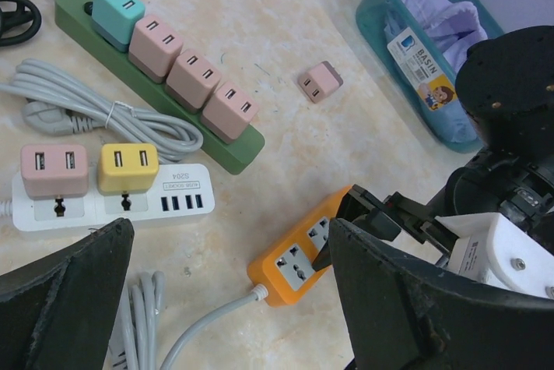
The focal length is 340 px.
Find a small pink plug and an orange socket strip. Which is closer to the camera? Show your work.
Small pink plug: pixel (320, 81), depth ≈ 43.4 cm
Orange socket strip: pixel (292, 261), depth ≈ 31.2 cm
Comparison: 31.2 < 43.4
Closer: orange socket strip
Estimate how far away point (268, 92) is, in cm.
42.4
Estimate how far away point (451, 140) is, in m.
0.528
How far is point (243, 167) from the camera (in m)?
0.343
